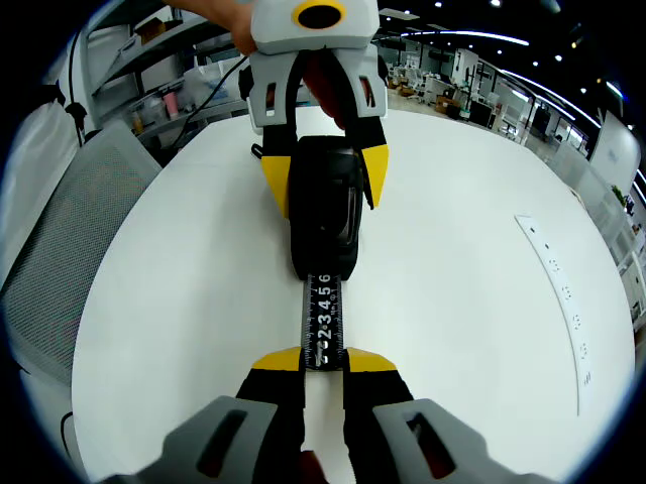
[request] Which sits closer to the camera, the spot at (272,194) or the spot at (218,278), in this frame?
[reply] the spot at (218,278)
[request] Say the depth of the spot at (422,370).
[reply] 11.4 centimeters
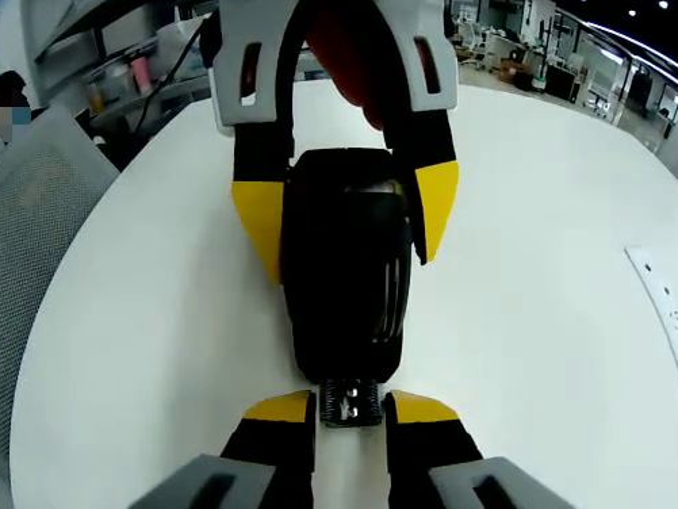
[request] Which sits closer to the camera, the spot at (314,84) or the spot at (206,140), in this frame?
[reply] the spot at (206,140)
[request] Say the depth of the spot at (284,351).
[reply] 14.1 centimeters
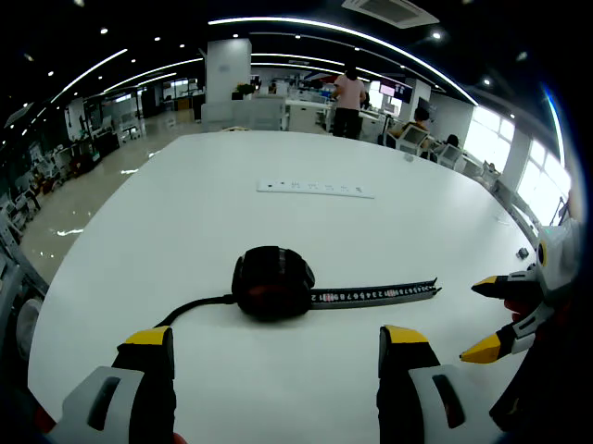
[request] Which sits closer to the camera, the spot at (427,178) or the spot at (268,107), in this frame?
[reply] the spot at (427,178)
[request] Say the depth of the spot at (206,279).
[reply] 25.9 centimeters
